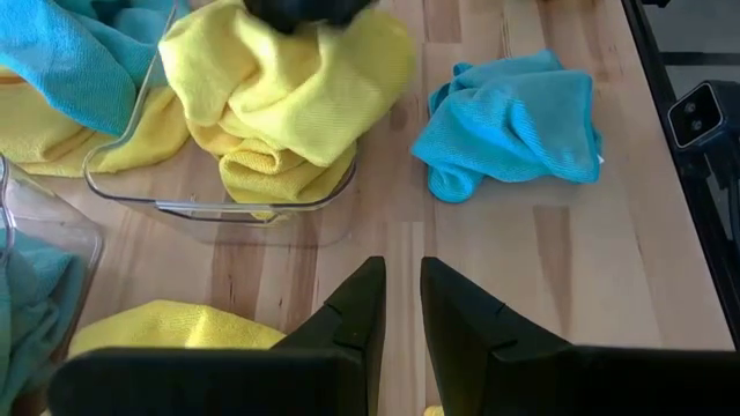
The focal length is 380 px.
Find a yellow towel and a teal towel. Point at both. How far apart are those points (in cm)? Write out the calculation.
Yellow towel: pixel (283, 96), depth ≈ 24.7 cm
Teal towel: pixel (42, 270), depth ≈ 27.7 cm
Offset across the image ≈ 22.4 cm
Depth offset = 27.7 - 24.7 = 3.0 cm
Straight-line distance = √(offset across the image² + depth offset²) = √(22.4² + 3.0²) = 22.6 cm
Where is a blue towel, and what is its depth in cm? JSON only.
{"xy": [510, 132], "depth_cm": 29.4}
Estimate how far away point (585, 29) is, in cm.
40.6
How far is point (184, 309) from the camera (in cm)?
27.1
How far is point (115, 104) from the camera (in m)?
0.336
